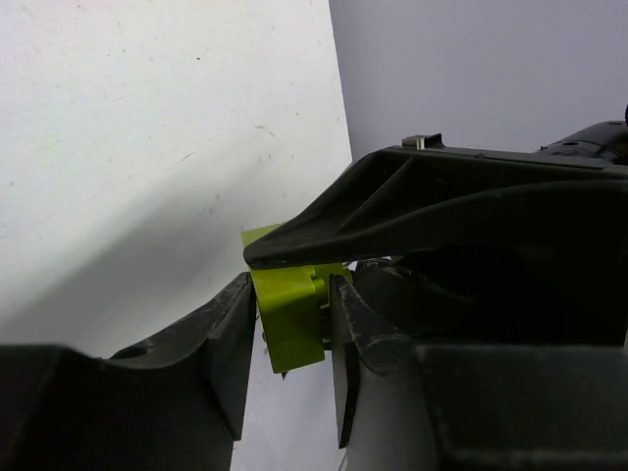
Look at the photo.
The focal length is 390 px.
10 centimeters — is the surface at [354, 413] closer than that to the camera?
yes

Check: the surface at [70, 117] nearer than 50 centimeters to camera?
yes

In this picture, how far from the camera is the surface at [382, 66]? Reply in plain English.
The surface at [382, 66] has a depth from the camera of 61.1 centimeters.

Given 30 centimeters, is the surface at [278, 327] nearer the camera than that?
yes

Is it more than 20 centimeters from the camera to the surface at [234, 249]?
yes

